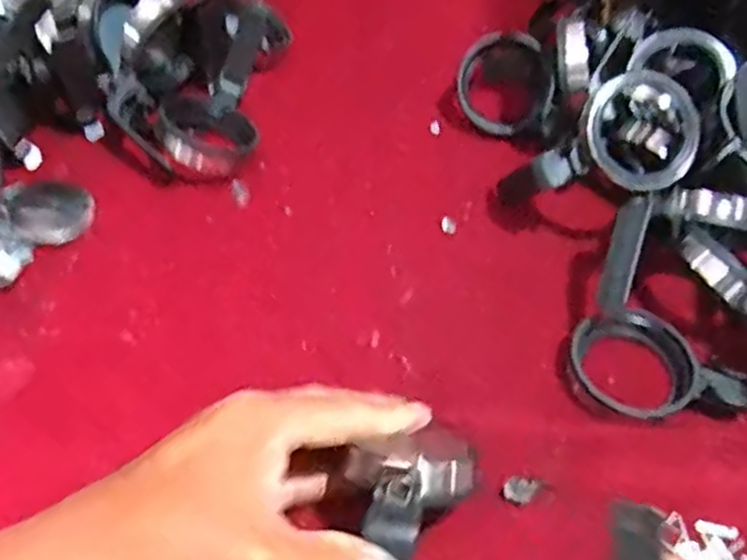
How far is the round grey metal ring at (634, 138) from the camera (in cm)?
46.5
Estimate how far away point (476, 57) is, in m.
0.576
